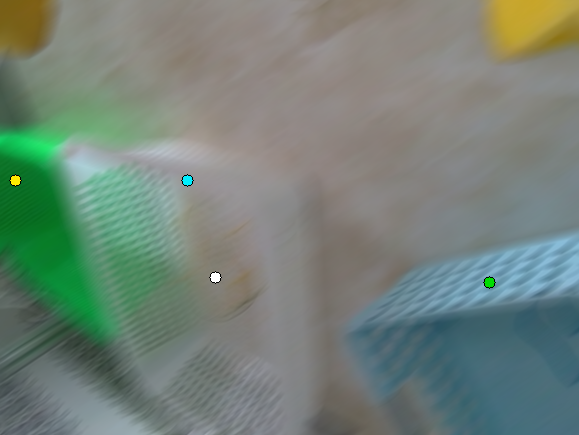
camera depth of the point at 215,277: 52.1 cm
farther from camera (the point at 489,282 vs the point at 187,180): The point at 187,180
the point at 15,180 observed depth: 70.4 cm
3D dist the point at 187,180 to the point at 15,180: 55.9 cm
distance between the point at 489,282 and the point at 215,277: 33.6 cm
